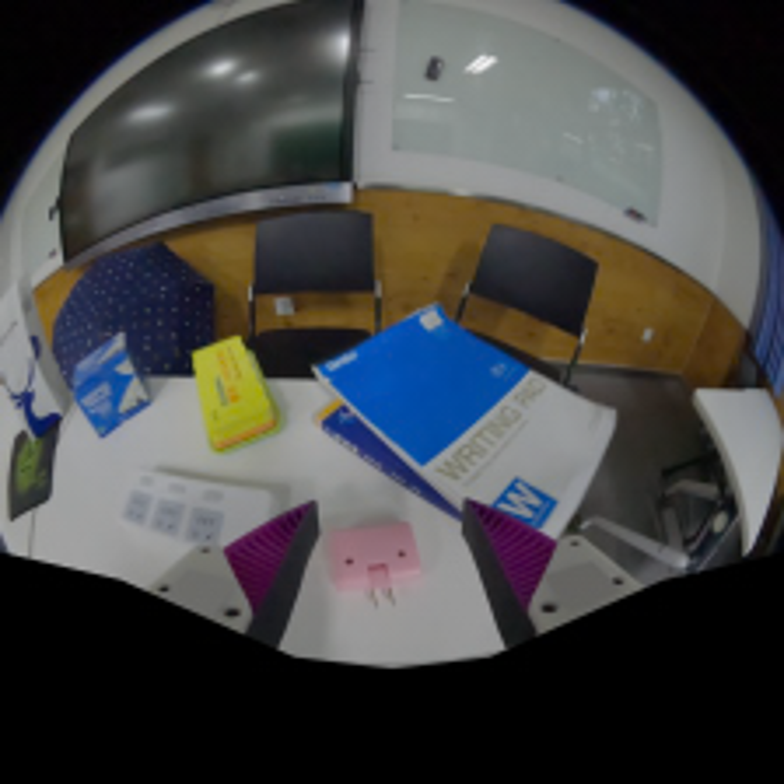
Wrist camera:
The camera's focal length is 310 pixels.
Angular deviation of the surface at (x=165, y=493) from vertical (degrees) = 88
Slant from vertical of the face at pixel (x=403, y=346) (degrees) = 81
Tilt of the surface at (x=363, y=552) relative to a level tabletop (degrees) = 4
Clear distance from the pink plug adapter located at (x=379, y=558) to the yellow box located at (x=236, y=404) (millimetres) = 132
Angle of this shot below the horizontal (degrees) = 42
